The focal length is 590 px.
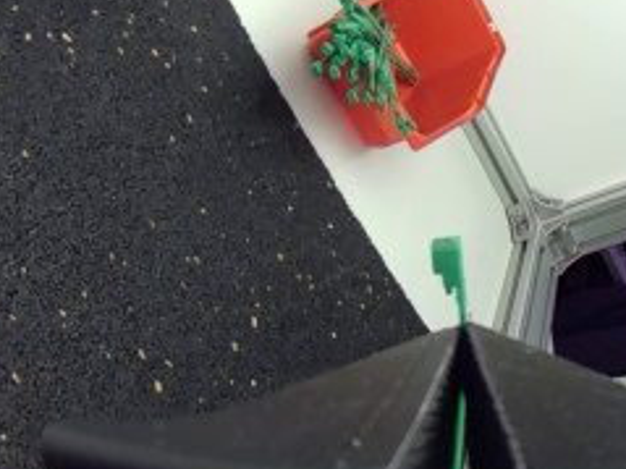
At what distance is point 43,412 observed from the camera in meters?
0.26

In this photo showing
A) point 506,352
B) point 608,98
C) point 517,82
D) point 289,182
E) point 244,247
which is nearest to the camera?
point 506,352

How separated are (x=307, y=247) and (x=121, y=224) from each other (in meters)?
0.17

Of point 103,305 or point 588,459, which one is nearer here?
point 588,459

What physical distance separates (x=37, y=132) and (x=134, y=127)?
7.1 cm

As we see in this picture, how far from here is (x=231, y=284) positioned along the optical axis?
0.39 m

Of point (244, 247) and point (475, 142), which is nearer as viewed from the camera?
point (244, 247)

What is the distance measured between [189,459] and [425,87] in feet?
2.19

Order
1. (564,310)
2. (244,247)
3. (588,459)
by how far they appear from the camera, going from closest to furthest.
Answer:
1. (588,459)
2. (244,247)
3. (564,310)

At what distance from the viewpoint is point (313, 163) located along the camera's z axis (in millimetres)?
492

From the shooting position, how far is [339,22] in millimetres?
421

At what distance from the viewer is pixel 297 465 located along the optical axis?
4.4cm

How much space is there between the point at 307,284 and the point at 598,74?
0.54 m

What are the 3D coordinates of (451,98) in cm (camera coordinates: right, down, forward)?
(14.1, -14.0, 58.7)

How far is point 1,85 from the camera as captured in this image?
0.942 feet

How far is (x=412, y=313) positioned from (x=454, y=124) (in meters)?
0.18

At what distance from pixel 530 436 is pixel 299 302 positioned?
1.261 feet

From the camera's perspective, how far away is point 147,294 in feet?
1.09

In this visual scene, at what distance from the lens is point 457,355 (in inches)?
3.61

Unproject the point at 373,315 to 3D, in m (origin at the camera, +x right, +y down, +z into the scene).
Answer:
(0.049, 0.068, 0.493)

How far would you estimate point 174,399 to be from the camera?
1.065 feet

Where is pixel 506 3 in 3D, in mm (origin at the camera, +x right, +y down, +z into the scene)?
(251, -309, 721)

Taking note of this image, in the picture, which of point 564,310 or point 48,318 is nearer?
point 48,318
